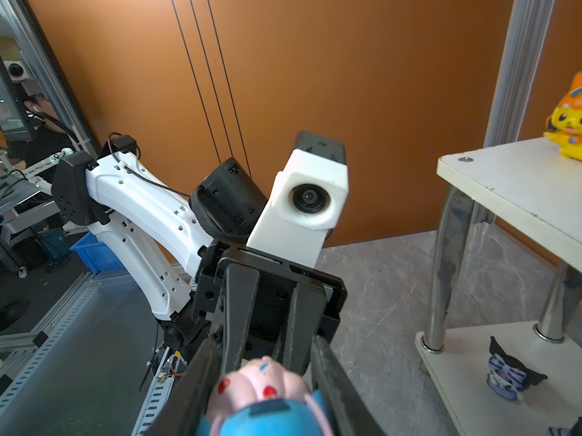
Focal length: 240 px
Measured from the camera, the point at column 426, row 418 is 39.5cm away.
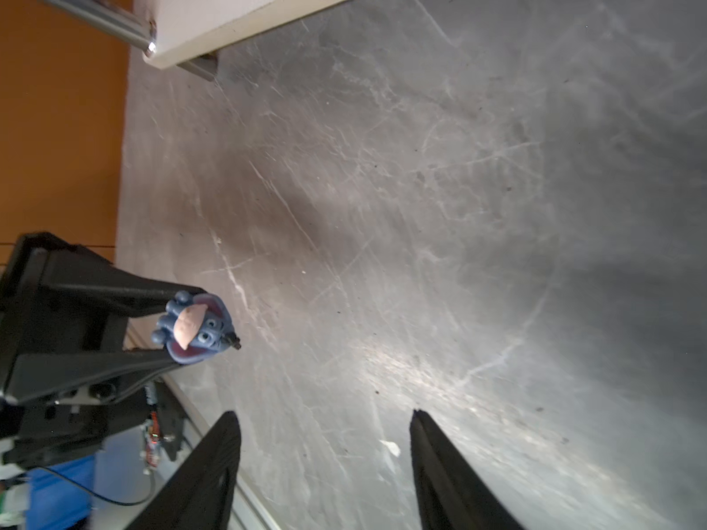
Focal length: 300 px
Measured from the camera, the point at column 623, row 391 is 13.2cm away.
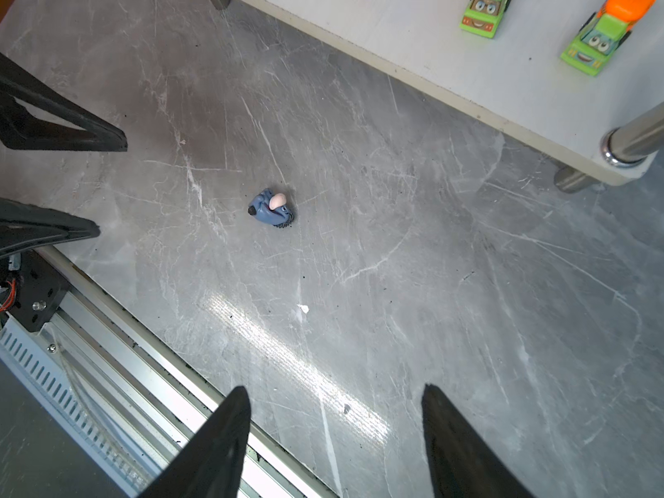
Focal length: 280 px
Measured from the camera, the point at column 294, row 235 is 31.4cm away.
